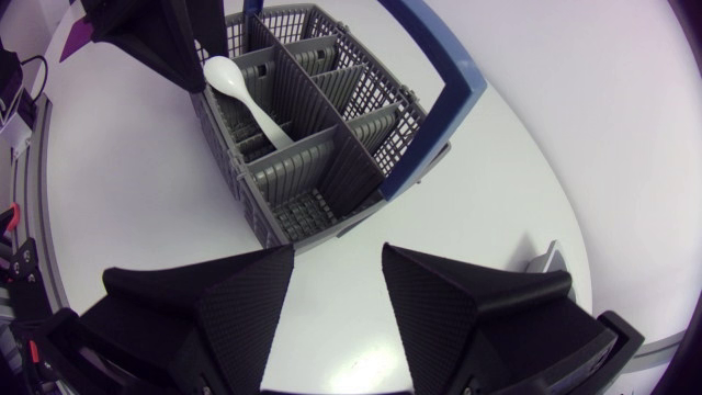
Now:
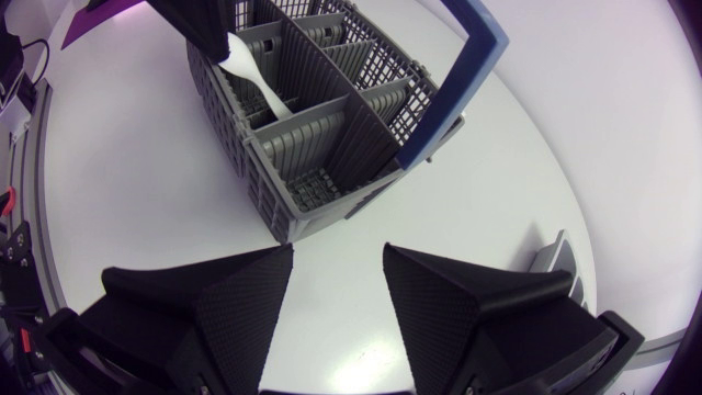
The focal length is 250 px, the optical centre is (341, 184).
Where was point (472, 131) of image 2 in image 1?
[465, 144]
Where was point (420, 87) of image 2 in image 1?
[409, 112]
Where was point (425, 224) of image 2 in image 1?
[415, 239]
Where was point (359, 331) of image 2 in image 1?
[352, 341]
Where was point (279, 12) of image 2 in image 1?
[271, 37]
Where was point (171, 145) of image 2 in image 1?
[172, 165]
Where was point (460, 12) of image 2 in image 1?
[437, 60]
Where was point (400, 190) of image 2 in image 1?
[392, 206]
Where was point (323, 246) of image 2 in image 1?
[317, 262]
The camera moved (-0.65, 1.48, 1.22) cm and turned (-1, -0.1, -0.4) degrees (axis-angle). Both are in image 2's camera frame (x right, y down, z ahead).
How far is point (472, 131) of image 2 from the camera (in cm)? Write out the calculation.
Same point in image 1: (465, 144)
Lens distortion: too large to triangulate
Depth: about 35.8 cm
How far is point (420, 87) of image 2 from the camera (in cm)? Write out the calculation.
Same point in image 1: (409, 112)
Lens distortion: too large to triangulate
Depth: about 18.7 cm
